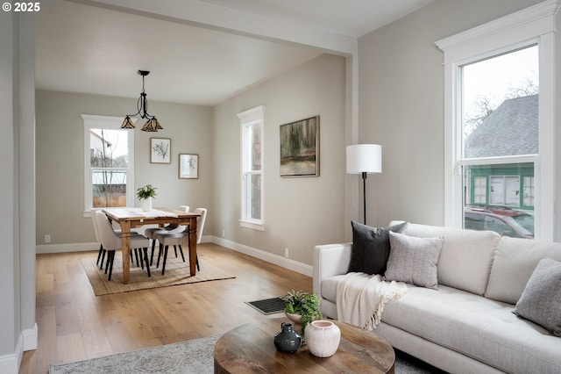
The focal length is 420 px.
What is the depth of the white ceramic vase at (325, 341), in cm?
181.5
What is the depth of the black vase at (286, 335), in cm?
187.5
